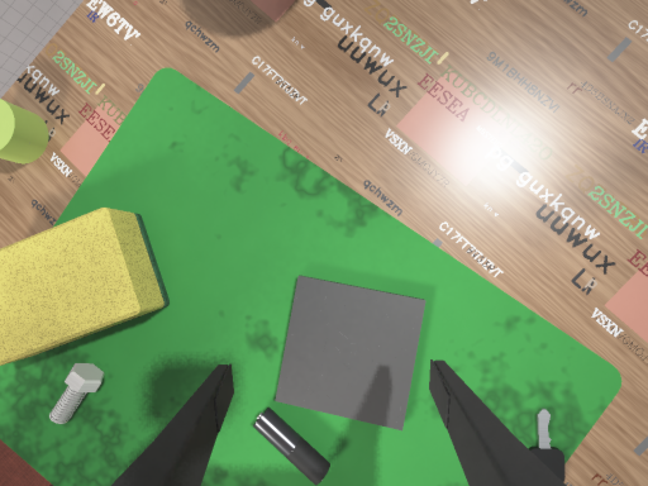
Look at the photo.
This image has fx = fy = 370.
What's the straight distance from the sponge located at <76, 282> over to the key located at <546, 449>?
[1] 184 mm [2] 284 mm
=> [2] 284 mm
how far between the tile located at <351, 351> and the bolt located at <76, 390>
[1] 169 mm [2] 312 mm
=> [1] 169 mm
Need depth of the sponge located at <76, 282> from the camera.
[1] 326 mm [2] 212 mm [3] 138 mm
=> [2] 212 mm
